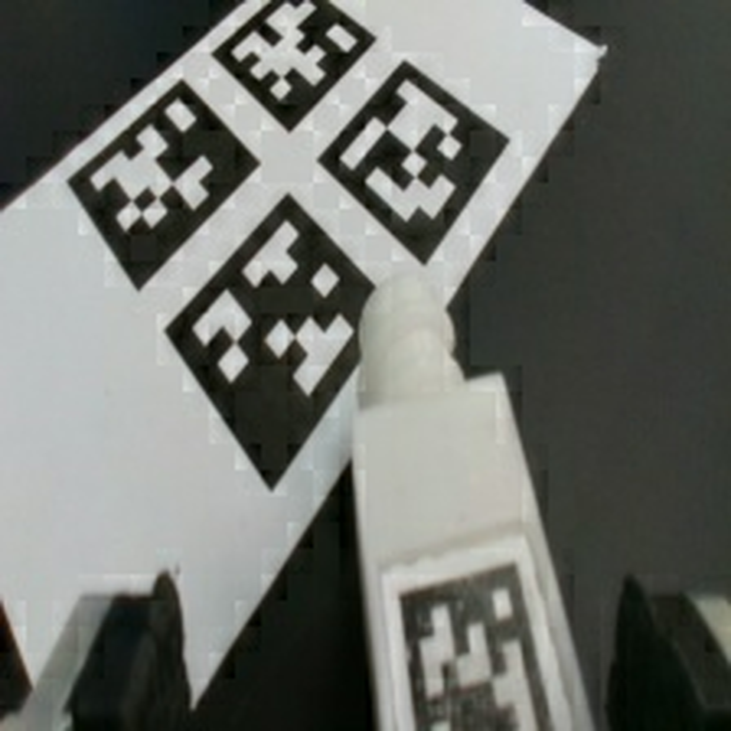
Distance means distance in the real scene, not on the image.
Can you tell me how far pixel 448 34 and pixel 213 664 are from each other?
16.0 centimetres

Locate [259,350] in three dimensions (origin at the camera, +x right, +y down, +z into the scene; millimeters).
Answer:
(-31, -1, 144)

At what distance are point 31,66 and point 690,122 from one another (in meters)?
0.253

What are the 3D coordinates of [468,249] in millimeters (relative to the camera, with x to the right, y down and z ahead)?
(30, -19, 157)

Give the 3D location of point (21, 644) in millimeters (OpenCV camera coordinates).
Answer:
(-77, 35, 113)

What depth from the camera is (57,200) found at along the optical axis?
0.574ft

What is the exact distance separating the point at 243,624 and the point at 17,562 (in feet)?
0.183

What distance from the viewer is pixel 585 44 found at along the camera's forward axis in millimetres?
200

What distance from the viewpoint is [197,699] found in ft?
0.350

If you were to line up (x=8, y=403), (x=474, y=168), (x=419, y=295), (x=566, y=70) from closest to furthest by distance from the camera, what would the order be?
(x=419, y=295), (x=8, y=403), (x=474, y=168), (x=566, y=70)

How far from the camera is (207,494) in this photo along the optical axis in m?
0.126

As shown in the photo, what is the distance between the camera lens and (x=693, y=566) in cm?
11.4

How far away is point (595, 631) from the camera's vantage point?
0.360ft

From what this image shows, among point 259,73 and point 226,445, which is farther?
point 259,73

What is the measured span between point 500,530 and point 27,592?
0.106 m

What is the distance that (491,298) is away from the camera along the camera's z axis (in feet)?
0.489

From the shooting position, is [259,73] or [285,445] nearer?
[285,445]

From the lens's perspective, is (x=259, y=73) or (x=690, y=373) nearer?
(x=690, y=373)

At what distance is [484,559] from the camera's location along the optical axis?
0.085 meters

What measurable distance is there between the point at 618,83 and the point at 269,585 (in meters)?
0.159

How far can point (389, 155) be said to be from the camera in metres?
0.178

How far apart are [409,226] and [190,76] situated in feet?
0.327

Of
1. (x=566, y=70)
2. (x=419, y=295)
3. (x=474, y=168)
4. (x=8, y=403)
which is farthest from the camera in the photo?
(x=566, y=70)
